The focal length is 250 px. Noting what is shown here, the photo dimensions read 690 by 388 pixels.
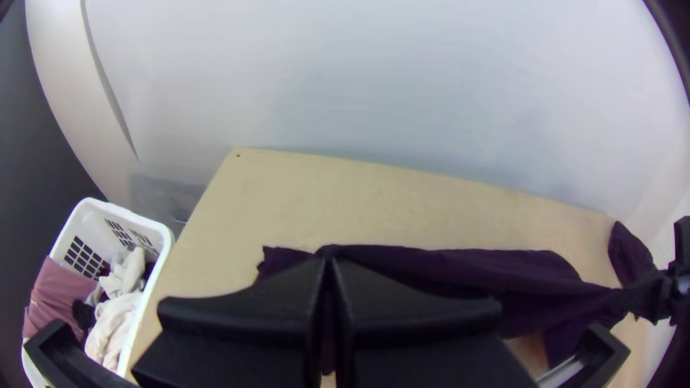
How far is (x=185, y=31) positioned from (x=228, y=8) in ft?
0.327

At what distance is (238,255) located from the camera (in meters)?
0.339

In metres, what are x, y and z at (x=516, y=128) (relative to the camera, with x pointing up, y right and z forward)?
(0.134, 0.362, 0.360)

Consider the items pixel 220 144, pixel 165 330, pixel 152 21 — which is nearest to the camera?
pixel 165 330

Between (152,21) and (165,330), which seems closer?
(165,330)

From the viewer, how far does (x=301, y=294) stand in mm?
61

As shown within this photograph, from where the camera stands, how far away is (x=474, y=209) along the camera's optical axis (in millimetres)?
394

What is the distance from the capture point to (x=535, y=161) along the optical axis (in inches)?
15.60

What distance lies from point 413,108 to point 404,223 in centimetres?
19.5

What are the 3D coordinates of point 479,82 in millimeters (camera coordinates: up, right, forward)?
(191, 251, 320)

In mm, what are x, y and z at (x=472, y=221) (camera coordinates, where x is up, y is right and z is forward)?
(-40, 252, 377)

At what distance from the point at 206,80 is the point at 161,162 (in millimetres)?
336

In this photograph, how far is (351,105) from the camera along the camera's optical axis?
0.400 meters

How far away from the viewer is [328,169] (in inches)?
17.86

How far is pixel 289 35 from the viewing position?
1.044 ft

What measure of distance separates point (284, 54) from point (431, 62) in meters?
0.231

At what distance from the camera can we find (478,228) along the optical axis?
0.368m

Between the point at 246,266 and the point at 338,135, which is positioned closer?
the point at 246,266

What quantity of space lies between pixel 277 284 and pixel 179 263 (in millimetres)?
344

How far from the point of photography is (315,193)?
1.360 feet

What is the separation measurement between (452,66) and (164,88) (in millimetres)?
546

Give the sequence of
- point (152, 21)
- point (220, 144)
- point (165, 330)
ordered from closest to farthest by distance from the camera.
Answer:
1. point (165, 330)
2. point (152, 21)
3. point (220, 144)

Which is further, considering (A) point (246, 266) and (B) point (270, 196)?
(B) point (270, 196)
